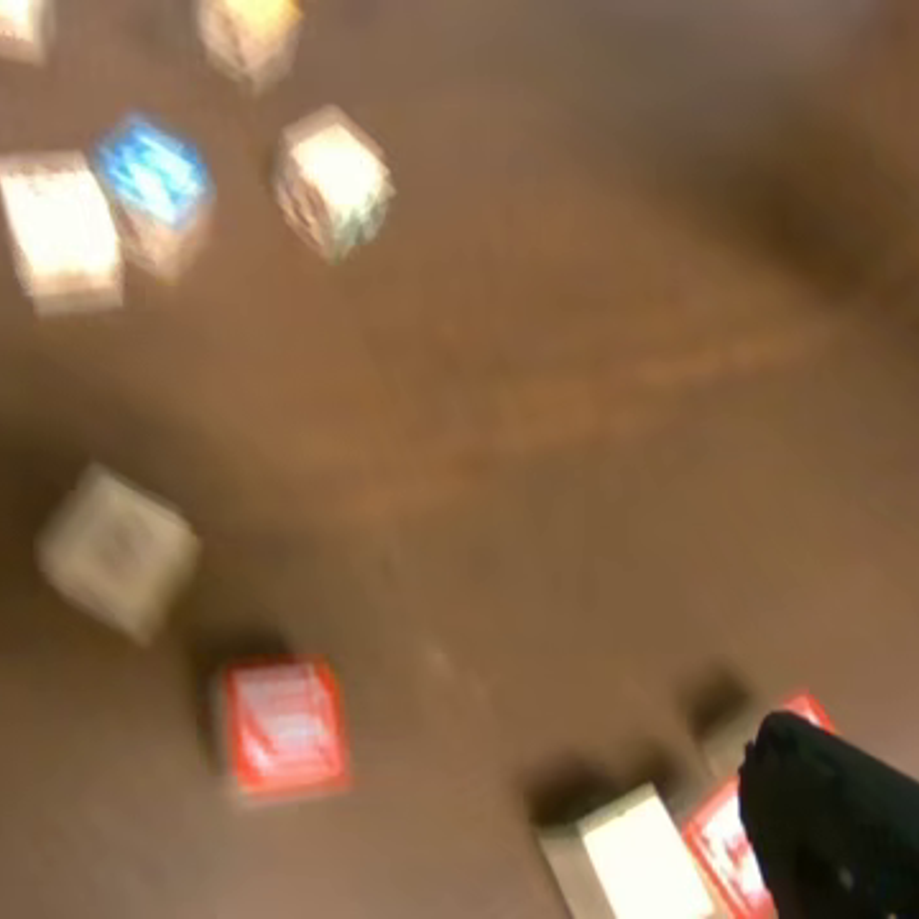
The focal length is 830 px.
Q1. The red-edged block @ 284,713 won't move. To reach it, does the dragonfly-marked cube @ 151,169 go up or down in the image?
A1. Down.

Q2. Assess: is the red-edged block @ 284,713 too wide for a finger spread of 3 in? Answer yes or no.
A2. No.

